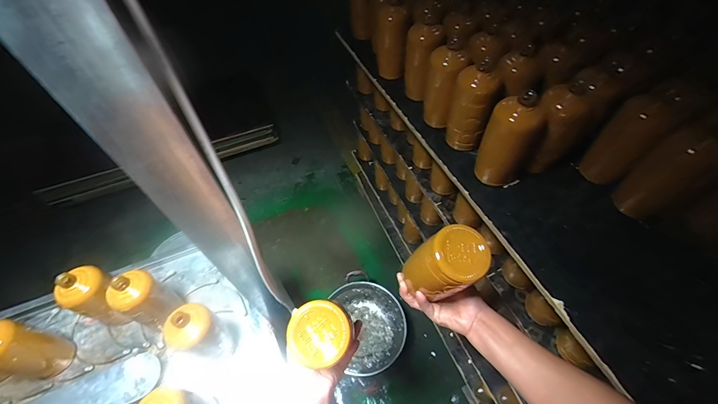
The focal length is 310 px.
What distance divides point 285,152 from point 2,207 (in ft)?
4.763

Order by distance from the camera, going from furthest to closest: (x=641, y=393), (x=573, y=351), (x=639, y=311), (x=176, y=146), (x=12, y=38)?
(x=573, y=351)
(x=639, y=311)
(x=641, y=393)
(x=176, y=146)
(x=12, y=38)

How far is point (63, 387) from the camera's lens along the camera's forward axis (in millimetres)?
642

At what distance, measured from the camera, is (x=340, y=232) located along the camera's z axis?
5.368 ft

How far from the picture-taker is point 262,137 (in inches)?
72.70

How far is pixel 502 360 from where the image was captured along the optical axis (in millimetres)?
436

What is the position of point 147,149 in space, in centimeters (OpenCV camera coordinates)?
(-16.9, -4.2, 25.1)

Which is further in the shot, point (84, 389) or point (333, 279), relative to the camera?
point (333, 279)

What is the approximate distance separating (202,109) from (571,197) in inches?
67.06

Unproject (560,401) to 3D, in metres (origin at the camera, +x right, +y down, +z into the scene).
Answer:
(0.246, 0.243, 0.383)

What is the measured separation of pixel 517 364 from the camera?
422 mm

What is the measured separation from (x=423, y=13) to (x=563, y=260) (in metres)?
0.627

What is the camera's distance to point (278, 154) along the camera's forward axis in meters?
1.911

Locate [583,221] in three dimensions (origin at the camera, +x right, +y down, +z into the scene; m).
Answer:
(0.434, 0.038, 0.605)

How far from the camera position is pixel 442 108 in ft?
2.254

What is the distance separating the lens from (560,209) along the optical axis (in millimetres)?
612

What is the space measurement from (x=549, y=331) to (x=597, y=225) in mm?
246

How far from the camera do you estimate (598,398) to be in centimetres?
36.7

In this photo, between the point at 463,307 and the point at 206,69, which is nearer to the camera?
the point at 463,307

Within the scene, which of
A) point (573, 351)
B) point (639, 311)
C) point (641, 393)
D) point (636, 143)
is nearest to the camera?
point (641, 393)

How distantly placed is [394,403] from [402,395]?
44 mm

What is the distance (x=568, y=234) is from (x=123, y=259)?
7.412ft

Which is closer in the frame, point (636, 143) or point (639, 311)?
point (639, 311)
